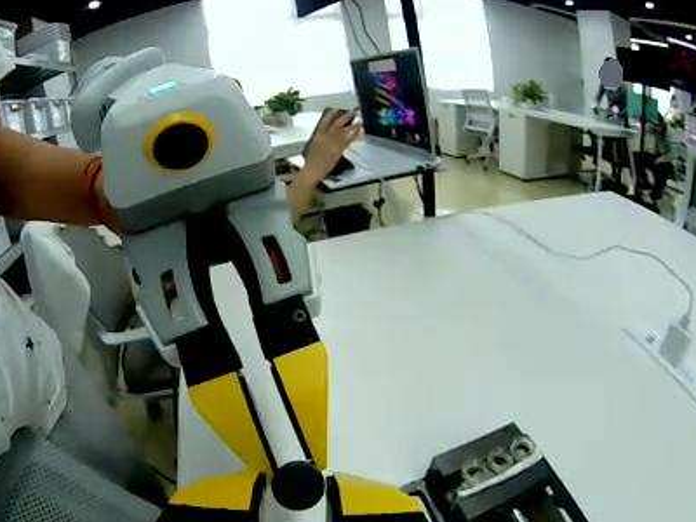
What's the depth of the vise located at (514, 508) in this frame? Reply in plain English. It's 20.0 cm away.
In this image, is the point at (421, 167) over 180 cm away from the camera? Reply YES or NO. NO
Find the distance between the point at (268, 378) and the camera. Reply in plain English. Roughly 38.8 cm.
Need to know the nearer one: the point at (178, 16) or the point at (439, 124). Reply in plain English. Pretty sure it's the point at (178, 16).
Would you say the point at (58, 385) or the point at (582, 475) is farther from the camera? Reply in plain English. The point at (582, 475), I'd say.
Looking at this photo, what's the depth of the point at (512, 159)? Reply in plain English. 331.9 cm from the camera.
